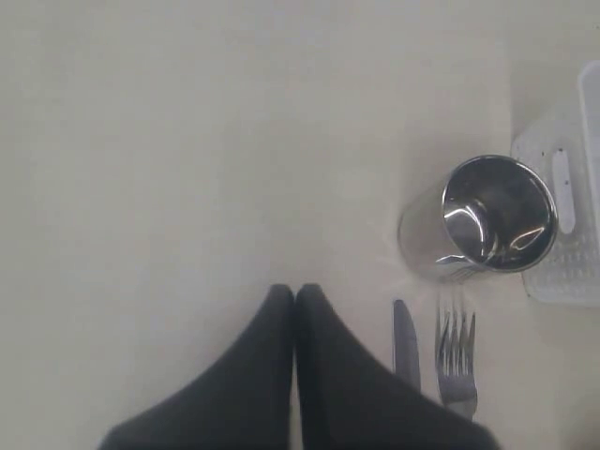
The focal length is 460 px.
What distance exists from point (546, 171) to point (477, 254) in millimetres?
76

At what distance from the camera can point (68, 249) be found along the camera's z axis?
30.7cm

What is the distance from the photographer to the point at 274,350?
0.081 m

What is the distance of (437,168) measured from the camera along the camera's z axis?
1.161ft

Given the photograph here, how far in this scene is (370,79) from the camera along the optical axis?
14.56 inches

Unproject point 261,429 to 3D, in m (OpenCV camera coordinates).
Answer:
(-0.004, 0.026, 0.054)

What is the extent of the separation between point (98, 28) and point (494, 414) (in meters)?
0.395

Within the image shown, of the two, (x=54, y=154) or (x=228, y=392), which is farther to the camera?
(x=54, y=154)

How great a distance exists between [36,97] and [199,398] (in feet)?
1.108

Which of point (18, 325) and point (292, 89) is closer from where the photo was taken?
point (18, 325)

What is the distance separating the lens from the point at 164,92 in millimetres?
346

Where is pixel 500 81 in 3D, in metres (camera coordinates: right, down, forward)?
(0.165, -0.102, 0.383)

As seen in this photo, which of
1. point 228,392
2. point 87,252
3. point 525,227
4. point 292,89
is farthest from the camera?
point 292,89

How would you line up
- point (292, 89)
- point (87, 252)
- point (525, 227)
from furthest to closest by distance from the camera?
1. point (292, 89)
2. point (87, 252)
3. point (525, 227)

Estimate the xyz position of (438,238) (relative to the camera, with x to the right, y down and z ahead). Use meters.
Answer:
(0.082, 0.020, 0.272)

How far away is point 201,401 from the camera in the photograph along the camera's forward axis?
0.064m

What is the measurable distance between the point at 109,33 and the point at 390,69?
0.723ft

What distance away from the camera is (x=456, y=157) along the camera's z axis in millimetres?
358

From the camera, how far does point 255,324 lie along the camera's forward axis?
0.301 ft

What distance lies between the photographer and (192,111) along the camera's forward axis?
0.345m

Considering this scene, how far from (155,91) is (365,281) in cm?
20.8

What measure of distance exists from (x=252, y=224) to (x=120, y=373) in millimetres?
125

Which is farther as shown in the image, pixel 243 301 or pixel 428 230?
pixel 243 301
